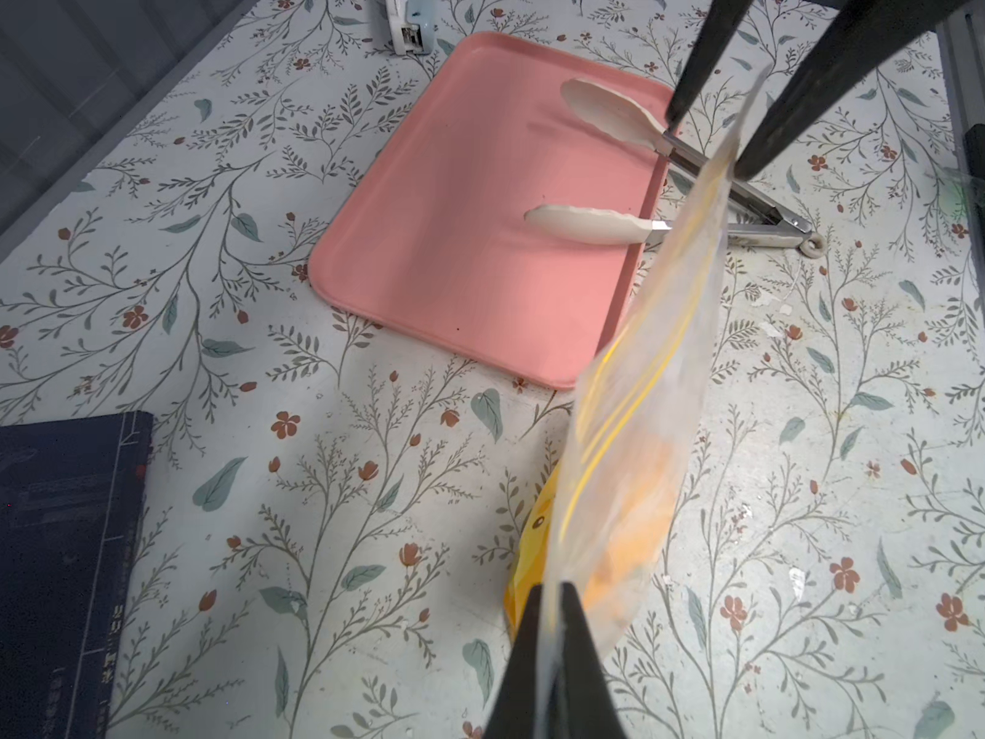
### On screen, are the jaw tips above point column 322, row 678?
yes

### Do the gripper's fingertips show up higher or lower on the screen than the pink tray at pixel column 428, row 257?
lower

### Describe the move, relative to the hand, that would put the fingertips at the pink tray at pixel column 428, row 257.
left by 3.5 inches, up by 0.7 inches, forward by 9.7 inches

